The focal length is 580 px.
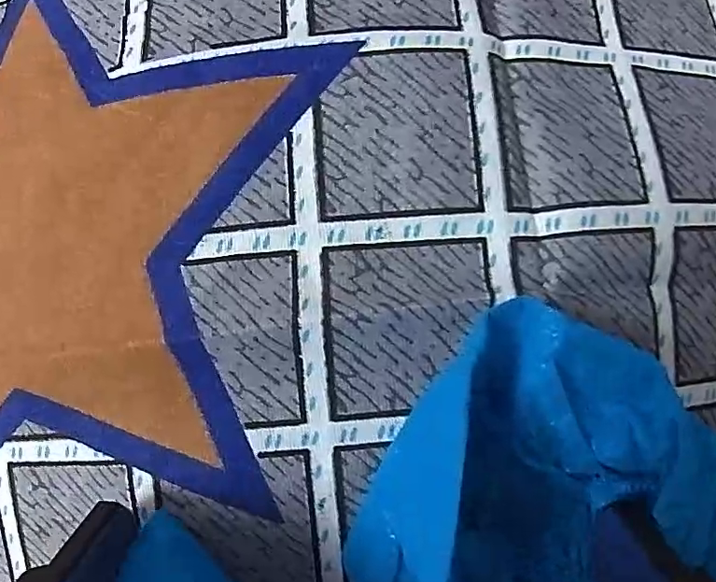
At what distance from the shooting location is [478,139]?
0.139 metres

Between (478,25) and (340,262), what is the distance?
76mm

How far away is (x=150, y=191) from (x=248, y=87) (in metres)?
0.037

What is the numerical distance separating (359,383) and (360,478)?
0.075ft

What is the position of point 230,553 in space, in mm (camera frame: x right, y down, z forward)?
(-32, 65, 130)

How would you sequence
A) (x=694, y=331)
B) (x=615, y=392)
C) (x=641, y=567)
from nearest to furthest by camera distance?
(x=641, y=567) → (x=615, y=392) → (x=694, y=331)

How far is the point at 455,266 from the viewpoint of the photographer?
136 mm

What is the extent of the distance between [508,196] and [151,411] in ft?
0.338

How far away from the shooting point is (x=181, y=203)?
5.49 inches

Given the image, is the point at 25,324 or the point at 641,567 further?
the point at 25,324

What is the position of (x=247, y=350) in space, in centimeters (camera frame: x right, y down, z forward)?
(-2.6, 1.4, 13.5)

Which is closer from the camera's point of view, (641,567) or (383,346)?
(641,567)

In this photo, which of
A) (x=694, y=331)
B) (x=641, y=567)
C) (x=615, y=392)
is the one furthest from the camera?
(x=694, y=331)

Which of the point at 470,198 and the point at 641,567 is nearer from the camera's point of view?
the point at 641,567

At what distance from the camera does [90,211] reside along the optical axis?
140 mm

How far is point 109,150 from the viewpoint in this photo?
141 mm

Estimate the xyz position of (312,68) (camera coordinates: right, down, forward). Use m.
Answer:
(-0.012, -0.058, 0.142)

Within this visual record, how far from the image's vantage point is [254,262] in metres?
0.137

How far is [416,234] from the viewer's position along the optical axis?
0.137m

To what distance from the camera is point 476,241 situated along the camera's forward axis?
0.449 ft

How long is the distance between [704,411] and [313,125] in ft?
0.411

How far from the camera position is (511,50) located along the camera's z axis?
0.464 feet
